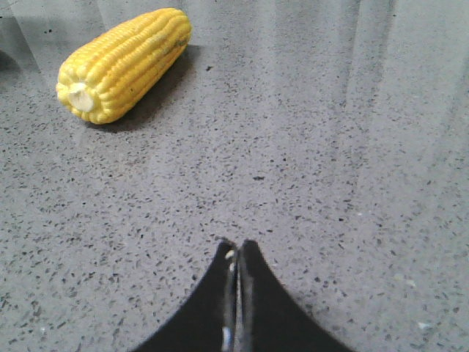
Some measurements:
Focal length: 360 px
Input: How far apart sideways are the gripper tips and the corn, and in what direction, in cm?
Output: 8.1 cm left
Input: What's the forward offset of the corn from the fingertips along the tool axis, in cm?
Output: 13.7 cm
Input: Should the arm shift up or down, in the image from its camera, to be aimed at the corn?
Output: up
